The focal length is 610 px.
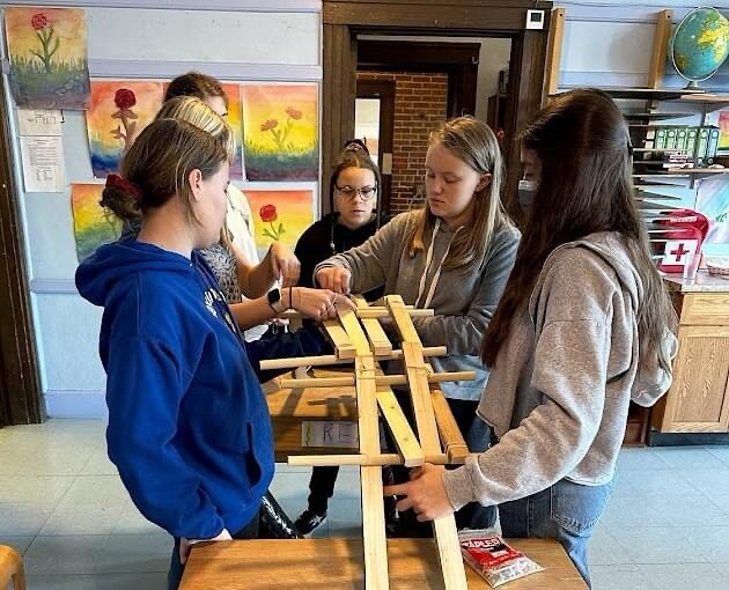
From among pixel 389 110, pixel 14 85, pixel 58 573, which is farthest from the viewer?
pixel 389 110

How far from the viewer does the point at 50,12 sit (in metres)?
2.75

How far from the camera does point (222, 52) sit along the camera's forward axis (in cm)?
285

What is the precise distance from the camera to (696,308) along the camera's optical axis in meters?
2.88

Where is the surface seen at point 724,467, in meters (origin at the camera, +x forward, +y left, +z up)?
(2.92, -1.73, -0.83)

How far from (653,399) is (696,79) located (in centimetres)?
244

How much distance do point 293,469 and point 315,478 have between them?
49 cm

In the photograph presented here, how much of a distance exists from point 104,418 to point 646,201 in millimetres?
3041

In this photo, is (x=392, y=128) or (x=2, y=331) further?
(x=392, y=128)

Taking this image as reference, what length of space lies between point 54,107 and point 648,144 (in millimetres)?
2889

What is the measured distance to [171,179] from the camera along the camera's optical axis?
0.96 meters

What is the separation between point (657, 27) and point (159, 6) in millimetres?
2348

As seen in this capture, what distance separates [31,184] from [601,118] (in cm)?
281

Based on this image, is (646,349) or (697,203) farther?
(697,203)

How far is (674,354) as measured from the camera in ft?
3.79

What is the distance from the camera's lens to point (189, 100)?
127 centimetres

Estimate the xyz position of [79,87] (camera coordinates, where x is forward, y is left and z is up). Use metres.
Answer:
(2.83, 1.33, 0.97)

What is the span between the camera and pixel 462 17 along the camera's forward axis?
2.87 metres

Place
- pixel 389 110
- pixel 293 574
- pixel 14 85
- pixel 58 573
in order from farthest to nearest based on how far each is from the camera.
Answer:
pixel 389 110
pixel 14 85
pixel 58 573
pixel 293 574

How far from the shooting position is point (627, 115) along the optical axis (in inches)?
119

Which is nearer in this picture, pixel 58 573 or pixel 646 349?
pixel 646 349

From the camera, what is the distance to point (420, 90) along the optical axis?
21.8 feet

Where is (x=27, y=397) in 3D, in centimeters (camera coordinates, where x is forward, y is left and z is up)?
(313, 173, -53)
